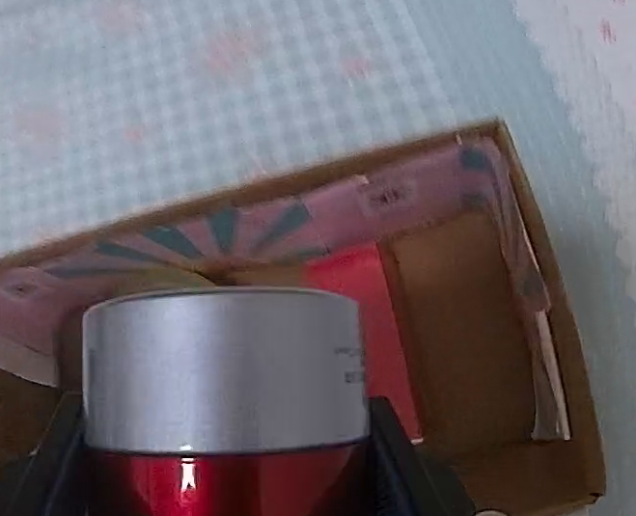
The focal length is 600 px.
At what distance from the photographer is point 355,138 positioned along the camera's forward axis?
33.7cm

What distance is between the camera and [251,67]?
1.191 ft

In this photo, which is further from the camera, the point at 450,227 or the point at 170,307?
the point at 450,227

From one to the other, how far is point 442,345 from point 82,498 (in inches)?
9.18

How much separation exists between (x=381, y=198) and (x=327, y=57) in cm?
12.8

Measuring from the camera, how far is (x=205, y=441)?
0.088 meters

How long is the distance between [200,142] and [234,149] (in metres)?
0.024

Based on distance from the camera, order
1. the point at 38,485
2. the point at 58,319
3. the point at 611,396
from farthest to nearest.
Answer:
the point at 58,319 → the point at 611,396 → the point at 38,485

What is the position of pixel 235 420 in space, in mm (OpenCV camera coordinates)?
(-12, 26, 90)

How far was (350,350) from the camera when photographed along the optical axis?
0.106m

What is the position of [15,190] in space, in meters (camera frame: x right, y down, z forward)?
(-0.219, -0.050, 0.388)

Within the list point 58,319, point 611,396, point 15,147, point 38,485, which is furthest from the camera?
point 15,147

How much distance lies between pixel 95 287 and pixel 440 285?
186 millimetres

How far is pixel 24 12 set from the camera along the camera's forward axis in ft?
1.401

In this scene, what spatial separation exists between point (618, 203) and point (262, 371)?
0.273m

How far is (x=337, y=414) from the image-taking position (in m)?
0.099

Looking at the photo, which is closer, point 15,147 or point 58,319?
point 58,319

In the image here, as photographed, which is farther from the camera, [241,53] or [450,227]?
[241,53]

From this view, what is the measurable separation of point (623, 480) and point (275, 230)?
0.741ft

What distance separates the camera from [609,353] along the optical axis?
0.283 metres

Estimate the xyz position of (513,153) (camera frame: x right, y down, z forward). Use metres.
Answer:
(0.081, -0.041, 0.229)

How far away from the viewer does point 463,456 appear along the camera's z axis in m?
0.285

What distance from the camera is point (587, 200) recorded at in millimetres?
300
